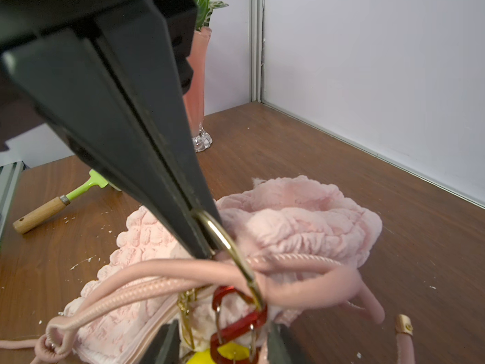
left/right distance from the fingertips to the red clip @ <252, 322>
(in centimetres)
1.6 cm right.
